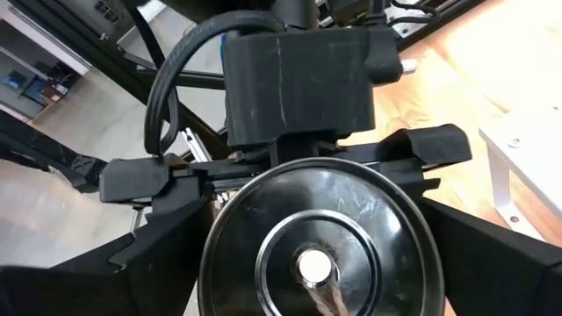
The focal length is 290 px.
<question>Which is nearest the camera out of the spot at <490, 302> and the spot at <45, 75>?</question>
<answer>The spot at <490, 302></answer>
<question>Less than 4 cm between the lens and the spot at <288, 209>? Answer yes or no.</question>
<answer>No</answer>
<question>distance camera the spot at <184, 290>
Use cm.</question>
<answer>~8.6 cm</answer>
